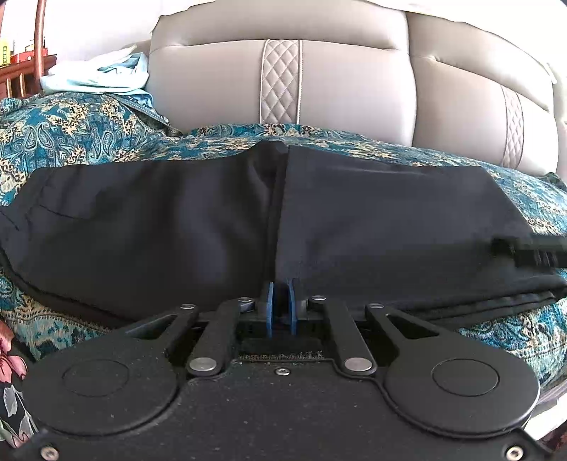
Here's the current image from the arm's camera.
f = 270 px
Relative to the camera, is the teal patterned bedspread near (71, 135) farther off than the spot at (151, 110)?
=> nope
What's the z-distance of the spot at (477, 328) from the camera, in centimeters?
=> 15.1 centimeters
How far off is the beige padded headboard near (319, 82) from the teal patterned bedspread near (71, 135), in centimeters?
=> 51.6 centimeters
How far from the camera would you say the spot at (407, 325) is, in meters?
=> 0.081 meters
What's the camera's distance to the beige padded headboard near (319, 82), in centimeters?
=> 52.7 centimeters
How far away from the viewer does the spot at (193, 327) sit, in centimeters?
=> 8.3 centimeters
